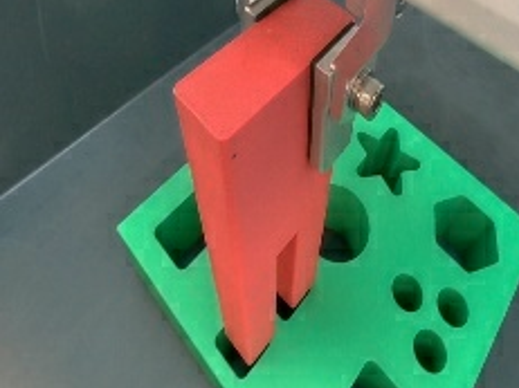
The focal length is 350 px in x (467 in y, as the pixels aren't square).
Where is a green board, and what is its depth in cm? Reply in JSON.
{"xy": [423, 265], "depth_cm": 25.6}
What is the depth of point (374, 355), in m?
0.225
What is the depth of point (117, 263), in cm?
29.4
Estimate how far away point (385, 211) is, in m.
0.275
